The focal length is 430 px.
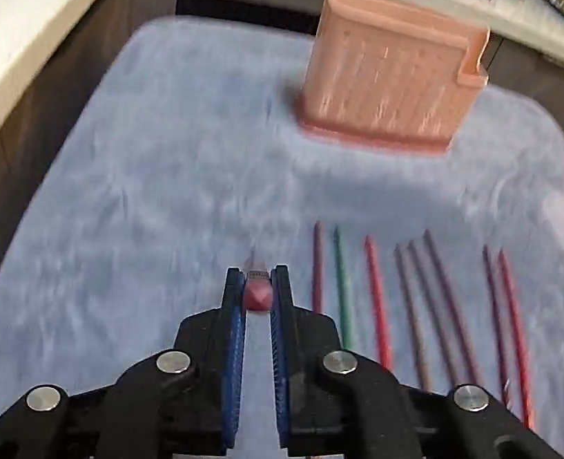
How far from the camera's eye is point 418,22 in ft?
1.270

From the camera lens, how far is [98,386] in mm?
246

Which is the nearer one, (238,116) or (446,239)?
(446,239)

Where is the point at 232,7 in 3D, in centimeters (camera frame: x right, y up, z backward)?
(-9.3, 42.8, -74.3)

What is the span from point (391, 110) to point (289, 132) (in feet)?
0.356

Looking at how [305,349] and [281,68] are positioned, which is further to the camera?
[281,68]

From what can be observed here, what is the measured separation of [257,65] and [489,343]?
40.4cm

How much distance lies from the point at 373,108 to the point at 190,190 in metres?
0.198

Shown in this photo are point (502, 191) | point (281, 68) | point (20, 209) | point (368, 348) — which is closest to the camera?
point (368, 348)

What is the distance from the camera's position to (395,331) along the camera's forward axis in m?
0.318

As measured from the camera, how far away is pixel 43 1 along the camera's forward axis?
1.223 ft

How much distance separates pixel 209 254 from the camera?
1.065ft

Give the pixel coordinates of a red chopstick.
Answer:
(258, 296)

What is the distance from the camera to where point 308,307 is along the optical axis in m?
0.318

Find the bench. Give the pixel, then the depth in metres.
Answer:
[145,163], 0.364 metres

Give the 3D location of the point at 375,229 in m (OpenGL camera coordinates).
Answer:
(0.084, -0.001, -0.376)

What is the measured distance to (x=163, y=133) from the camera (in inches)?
15.37

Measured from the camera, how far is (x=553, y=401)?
0.299 m

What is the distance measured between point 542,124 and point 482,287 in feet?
1.299
